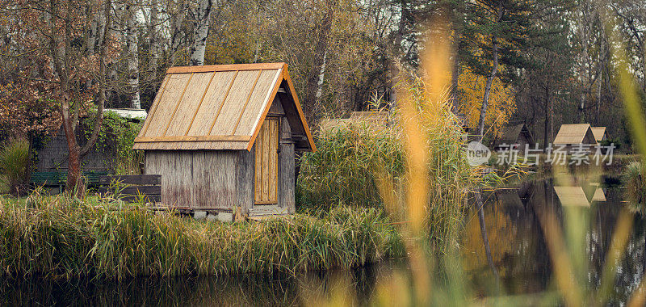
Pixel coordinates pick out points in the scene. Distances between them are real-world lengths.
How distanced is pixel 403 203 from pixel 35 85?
33.2ft

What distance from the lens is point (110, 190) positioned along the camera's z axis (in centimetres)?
1228

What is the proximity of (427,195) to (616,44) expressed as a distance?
10375mm

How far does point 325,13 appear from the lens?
17078mm

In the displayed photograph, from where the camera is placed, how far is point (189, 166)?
43.8 ft

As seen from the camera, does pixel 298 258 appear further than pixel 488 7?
No

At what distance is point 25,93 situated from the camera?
1540 centimetres

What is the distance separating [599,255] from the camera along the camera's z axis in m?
13.5

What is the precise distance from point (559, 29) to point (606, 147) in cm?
1258

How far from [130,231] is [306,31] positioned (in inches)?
410

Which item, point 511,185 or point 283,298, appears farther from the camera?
point 511,185

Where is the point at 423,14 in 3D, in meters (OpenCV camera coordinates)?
(5.10, -7.06, 31.59)

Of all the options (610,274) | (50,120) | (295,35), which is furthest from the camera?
(295,35)

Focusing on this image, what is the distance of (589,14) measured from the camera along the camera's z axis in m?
51.4

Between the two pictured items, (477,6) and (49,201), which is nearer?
(49,201)

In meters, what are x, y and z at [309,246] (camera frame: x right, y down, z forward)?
(-0.23, 1.61, 10.73)

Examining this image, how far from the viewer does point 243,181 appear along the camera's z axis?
13117 mm

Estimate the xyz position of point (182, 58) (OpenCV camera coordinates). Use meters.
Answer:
(-5.80, -3.91, 25.64)

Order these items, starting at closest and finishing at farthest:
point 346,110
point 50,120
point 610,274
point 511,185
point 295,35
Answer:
point 610,274, point 50,120, point 295,35, point 346,110, point 511,185

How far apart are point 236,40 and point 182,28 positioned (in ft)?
29.4

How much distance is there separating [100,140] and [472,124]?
35045 millimetres

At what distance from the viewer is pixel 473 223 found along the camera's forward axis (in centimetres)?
1880

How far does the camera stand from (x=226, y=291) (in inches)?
380
